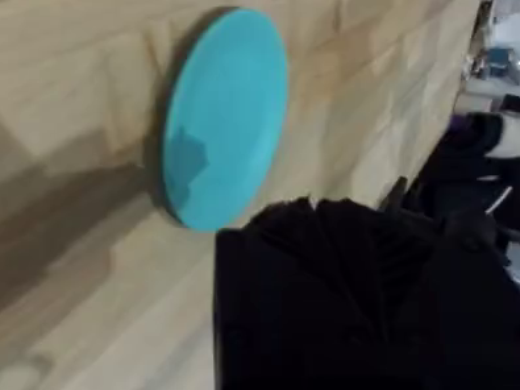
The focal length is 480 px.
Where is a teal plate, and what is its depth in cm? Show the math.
Position in the image: (224, 124)
Edges: (198, 230), (251, 11)
Size in the image = √((251 − 198)² + (230 − 11)²) = 225 px
True size ≈ 11.2 cm
Depth = focal length × true size / size in the image = 480 × 11.2 / 225 = 23.9 cm
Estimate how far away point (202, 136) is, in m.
0.234
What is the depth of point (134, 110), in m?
0.193
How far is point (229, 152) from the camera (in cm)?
26.1
